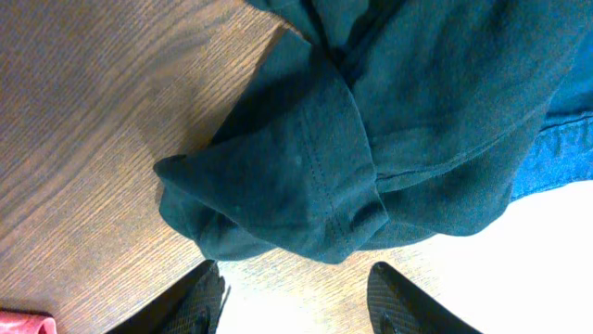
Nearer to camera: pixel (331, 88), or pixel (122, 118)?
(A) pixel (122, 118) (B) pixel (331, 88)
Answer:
(B)
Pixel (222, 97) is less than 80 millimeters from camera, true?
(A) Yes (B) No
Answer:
(B)
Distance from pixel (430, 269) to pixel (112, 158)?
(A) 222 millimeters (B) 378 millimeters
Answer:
(A)
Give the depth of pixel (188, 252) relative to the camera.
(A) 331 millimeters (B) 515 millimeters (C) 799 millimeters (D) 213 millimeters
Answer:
(D)
